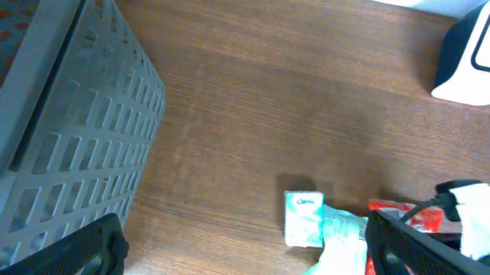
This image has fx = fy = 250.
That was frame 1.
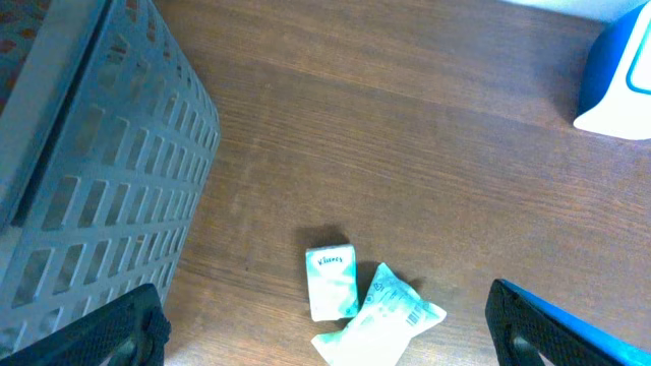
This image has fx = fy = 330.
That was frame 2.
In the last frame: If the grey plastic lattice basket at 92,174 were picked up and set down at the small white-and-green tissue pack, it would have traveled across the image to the right.
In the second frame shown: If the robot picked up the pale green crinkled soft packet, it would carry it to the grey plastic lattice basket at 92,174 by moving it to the left in the frame.
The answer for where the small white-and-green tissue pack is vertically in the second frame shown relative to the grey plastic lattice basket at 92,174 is down.
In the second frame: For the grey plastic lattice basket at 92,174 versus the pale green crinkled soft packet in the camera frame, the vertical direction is up.
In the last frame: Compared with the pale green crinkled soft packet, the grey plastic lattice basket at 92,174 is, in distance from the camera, closer.
